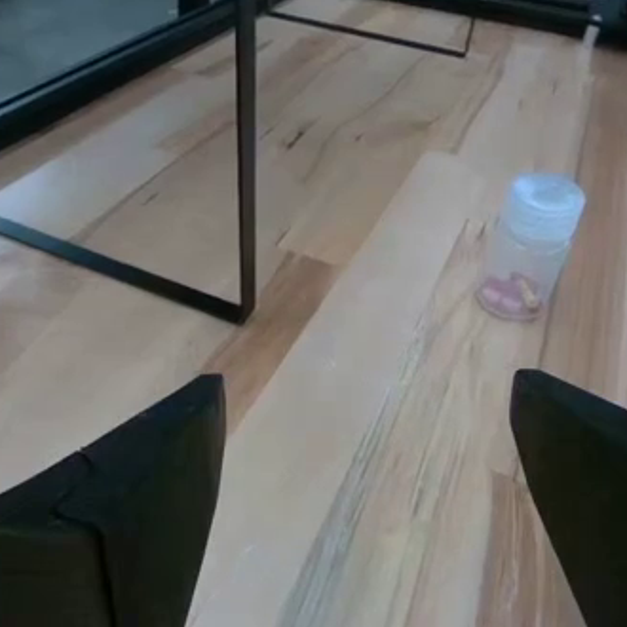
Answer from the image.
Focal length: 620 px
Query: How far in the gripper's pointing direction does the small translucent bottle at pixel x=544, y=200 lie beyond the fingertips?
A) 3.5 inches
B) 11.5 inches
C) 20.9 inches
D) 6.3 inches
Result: D
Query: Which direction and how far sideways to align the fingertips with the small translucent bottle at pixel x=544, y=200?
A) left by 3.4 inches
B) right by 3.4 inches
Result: B
